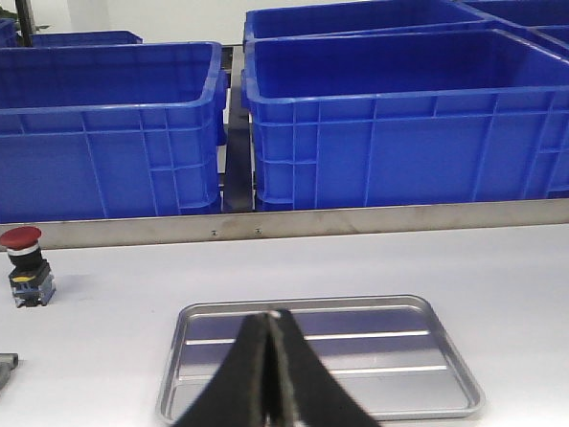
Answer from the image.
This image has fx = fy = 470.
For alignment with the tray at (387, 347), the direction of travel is right.
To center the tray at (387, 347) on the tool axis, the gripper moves 10.4cm right and 17.2cm down.
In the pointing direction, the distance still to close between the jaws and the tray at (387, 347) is 24.1cm.
